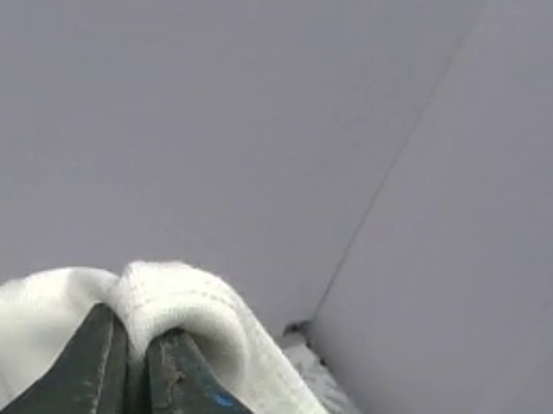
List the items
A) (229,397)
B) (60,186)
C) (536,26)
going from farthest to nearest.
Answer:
(536,26)
(60,186)
(229,397)

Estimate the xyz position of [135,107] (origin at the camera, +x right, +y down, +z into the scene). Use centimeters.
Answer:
(-12.0, -8.4, 70.2)

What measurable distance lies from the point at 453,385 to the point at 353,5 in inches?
16.48

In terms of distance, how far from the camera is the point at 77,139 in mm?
687

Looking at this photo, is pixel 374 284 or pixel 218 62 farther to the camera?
pixel 374 284

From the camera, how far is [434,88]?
0.924m

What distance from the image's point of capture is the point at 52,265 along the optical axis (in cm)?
75.9

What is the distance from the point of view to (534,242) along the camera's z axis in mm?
847

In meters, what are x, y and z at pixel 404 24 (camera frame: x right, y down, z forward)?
(0.120, -0.175, 0.834)

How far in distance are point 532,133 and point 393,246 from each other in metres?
0.210

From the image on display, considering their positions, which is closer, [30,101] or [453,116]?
[30,101]

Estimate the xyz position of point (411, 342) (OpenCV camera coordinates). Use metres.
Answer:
(0.147, 0.152, 0.968)

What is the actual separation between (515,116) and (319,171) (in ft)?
0.650

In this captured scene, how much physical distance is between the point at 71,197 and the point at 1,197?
2.66 inches

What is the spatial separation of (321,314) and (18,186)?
1.660 feet

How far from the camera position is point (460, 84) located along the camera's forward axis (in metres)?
0.900

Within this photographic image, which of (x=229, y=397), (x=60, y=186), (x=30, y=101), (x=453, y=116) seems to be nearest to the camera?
(x=229, y=397)

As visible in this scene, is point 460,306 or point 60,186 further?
point 460,306

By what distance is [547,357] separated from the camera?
84.4 centimetres

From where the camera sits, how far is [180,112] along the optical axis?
2.412ft

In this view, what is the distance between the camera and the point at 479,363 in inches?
35.51

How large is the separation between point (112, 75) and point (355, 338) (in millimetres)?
509

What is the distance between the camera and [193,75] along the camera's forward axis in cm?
71.6
